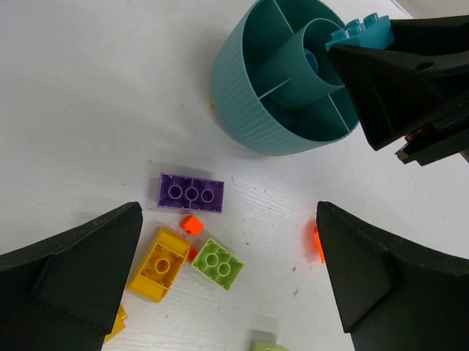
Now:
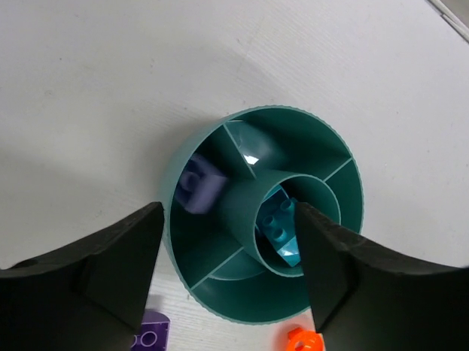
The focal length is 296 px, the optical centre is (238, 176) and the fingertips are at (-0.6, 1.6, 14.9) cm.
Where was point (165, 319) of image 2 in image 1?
[220, 180]
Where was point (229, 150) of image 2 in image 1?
[273, 19]
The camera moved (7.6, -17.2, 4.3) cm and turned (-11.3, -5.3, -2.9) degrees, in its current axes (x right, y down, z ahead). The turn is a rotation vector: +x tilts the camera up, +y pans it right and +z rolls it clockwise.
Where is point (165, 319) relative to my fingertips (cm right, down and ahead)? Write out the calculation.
Match in image 1: (220, 180)
Lens distortion: small
Without the rotation = (220, 180) rotated by (11.3, 5.3, 2.9) degrees = (249, 121)
Parallax in y = 121 - 319 = -198 px
Pixels from centre = 121 - 176 = -55 px
Depth = (focal length · move down - pixels from centre · move ahead) / parallax = (296 · (-17.2) - (-55) · 4.3) / (-198) = (-5091.2 - (-236.5)) / (-198) = -4854.7 / (-198) = 24.5 cm
Right of the camera ≈ -6.1 cm
Down from the camera ≈ 12.0 cm
From the fingertips = (right, down, depth) - fingertips = (-6.1, 12.0, 24.5) - (-0.6, 1.6, 14.9) = (-5.5, 10.4, 9.6) cm
Between the fingers? no
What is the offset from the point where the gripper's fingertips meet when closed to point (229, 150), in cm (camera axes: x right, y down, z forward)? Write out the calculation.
Match in image 1: (273, 19)
Lens distortion: small
Without the rotation = (273, 19) rotated by (11.3, 5.3, 2.9) degrees = (319, -67)
Parallax in y = -67 - 150 = -217 px
Pixels from centre = -67 - 176 = -243 px
Depth = (focal length · move down - pixels from centre · move ahead) / parallax = (296 · (-17.2) - (-243) · 4.3) / (-217) = (-5091.2 - (-1044.9)) / (-217) = -4046.3 / (-217) = 18.6 cm
Right of the camera = (x - centre x) · depth / focal length = (229 - 238) · 18.6 / 296 = -0.6 cm
Down from the camera = (y - centre y) · depth / focal length = (150 - 176) · 18.6 / 296 = -1.6 cm
From the fingertips = (right, down, depth) - fingertips = (-0.6, -1.6, 18.6) - (-0.6, 1.6, 14.9) = (0.0, -3.2, 3.7) cm
Between the fingers? no
